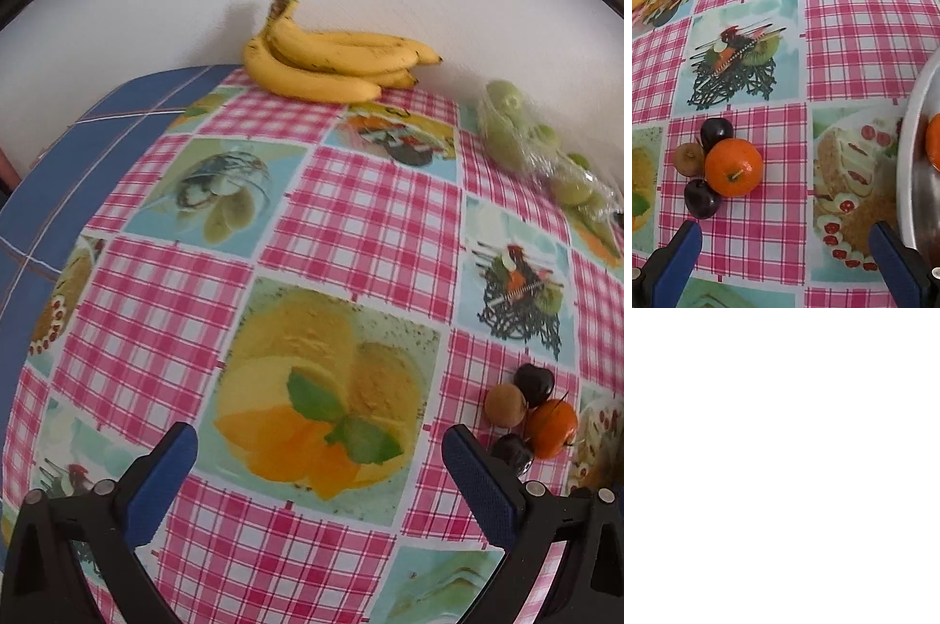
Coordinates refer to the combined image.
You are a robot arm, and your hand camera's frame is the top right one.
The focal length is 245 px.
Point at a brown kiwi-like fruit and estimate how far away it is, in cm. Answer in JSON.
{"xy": [688, 158], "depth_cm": 16.1}
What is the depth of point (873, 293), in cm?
13.1
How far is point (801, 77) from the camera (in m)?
0.17
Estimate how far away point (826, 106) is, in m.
0.17
